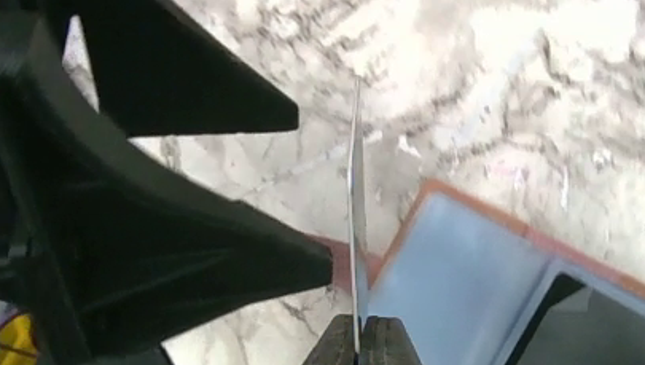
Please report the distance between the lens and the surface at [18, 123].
I'd say 6.3 inches.
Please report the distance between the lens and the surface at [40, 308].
I'd say 7.4 inches.
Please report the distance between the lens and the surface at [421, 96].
I'd say 12.9 inches.
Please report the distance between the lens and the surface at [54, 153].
I'd say 6.8 inches.
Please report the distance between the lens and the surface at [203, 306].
I'd say 8.6 inches.
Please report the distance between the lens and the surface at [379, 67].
I'd say 14.0 inches.
